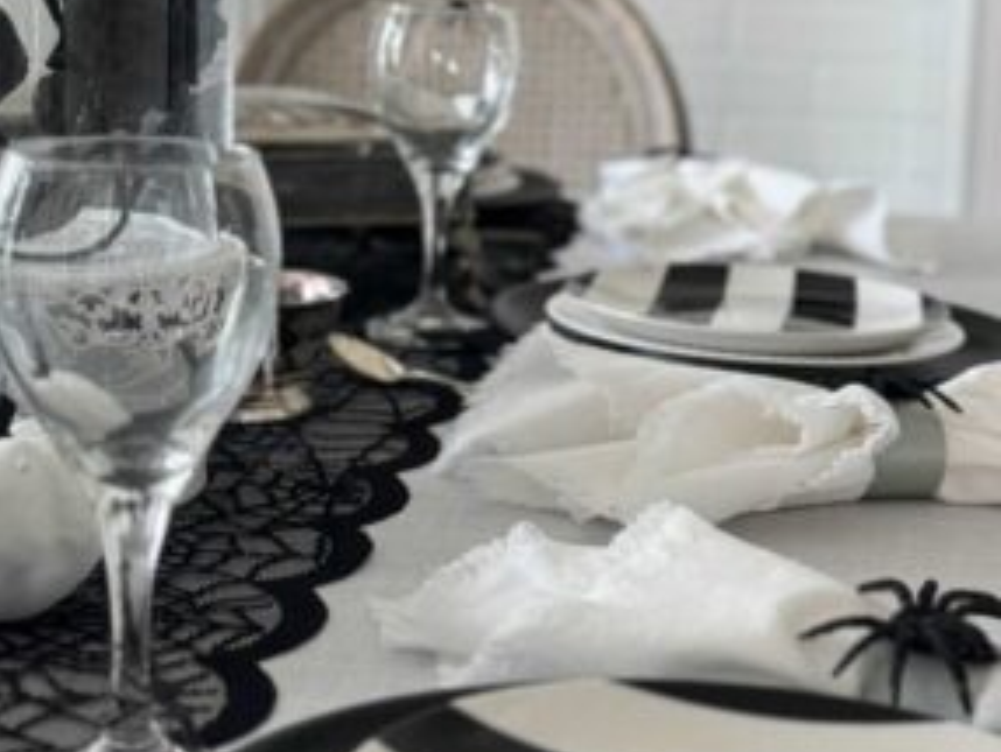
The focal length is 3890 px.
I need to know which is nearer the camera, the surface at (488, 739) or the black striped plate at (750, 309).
surface at (488, 739)
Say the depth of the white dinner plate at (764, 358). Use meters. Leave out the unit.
2.04
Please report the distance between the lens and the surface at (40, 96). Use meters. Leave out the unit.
1.90
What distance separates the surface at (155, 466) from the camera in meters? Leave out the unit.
1.47
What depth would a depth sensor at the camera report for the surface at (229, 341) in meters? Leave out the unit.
1.48
